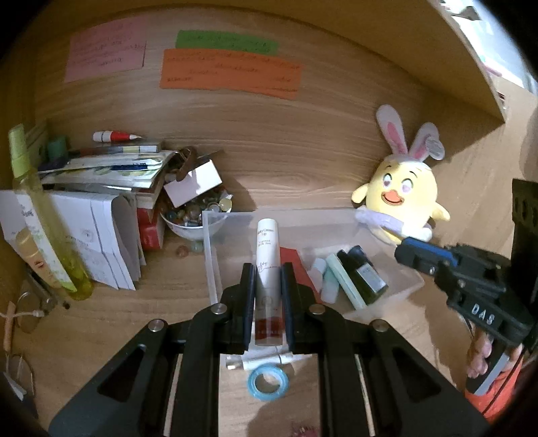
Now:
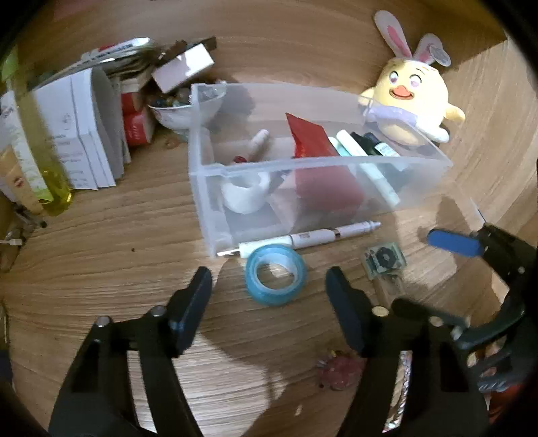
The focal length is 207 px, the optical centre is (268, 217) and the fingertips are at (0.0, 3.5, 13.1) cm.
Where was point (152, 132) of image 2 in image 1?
[163, 234]
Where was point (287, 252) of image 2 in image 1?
[277, 370]
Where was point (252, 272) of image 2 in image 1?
[252, 382]
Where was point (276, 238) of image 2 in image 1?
[269, 358]
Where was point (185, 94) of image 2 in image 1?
[195, 212]
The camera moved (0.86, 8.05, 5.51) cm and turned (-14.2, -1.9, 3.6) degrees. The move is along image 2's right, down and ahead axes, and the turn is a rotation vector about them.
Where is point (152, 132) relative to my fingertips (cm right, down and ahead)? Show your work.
Match in image 1: (163, 234)
Lens distortion: too large to triangulate
Estimated depth ≈ 23.4 cm
Right of the camera ≈ -15.9 cm
Down from the camera ≈ -11.6 cm
From the fingertips = (right, down, depth) - fingertips = (-15.9, -11.6, 23.4) - (0.0, 3.5, 13.1) = (-15.9, -15.1, 10.3) cm
Between the fingers? no
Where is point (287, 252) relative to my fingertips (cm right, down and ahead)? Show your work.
Match in image 1: (277, 370)
Lens distortion: too large to triangulate
Estimated depth ≈ 13.8 cm
Right of the camera = (x - centre x) × depth / focal length = (287 - 268) × 13.8 / 207 = 1.3 cm
Down from the camera = (y - centre y) × depth / focal length = (252 - 217) × 13.8 / 207 = 2.3 cm
From the fingertips = (right, down, depth) - fingertips = (1.3, 2.3, 13.8) - (0.0, 3.5, 13.1) = (1.3, -1.2, 0.7) cm
Between the fingers? maybe
